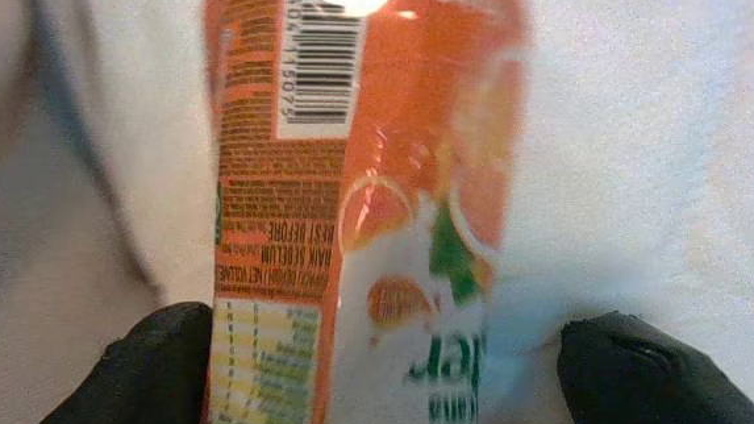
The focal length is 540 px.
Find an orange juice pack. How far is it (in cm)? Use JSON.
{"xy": [366, 91], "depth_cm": 6.7}
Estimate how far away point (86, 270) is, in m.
0.151
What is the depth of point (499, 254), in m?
0.095
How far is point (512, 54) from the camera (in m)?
0.074
